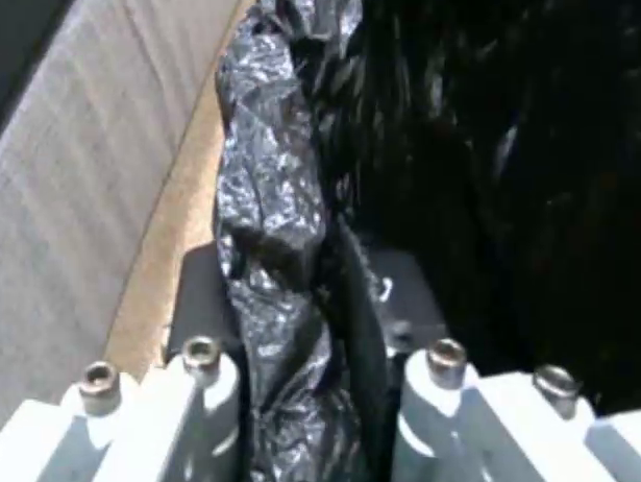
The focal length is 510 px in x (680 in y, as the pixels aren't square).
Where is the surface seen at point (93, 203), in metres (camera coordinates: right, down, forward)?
(-0.194, -0.024, 0.412)

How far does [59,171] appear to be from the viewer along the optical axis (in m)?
0.376

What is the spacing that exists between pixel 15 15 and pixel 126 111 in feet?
0.430

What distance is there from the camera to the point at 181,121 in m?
0.549

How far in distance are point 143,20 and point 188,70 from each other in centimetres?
8.4

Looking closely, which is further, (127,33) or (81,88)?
(127,33)

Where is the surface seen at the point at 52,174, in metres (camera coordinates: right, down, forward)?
(-0.207, -0.039, 0.368)

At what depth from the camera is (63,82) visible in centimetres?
37.7

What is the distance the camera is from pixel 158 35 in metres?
0.504

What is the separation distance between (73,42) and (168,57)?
5.51 inches

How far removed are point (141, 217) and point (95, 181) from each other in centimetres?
7.0

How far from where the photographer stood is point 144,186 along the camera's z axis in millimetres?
483

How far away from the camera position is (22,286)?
1.109ft

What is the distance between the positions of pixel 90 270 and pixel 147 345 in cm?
7.3

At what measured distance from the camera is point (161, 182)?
511mm

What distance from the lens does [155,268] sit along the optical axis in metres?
0.476

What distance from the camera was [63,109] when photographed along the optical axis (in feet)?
1.239

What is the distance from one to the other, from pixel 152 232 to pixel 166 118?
9.4 centimetres

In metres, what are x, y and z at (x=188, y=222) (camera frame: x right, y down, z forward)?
(-0.134, -0.014, 0.502)
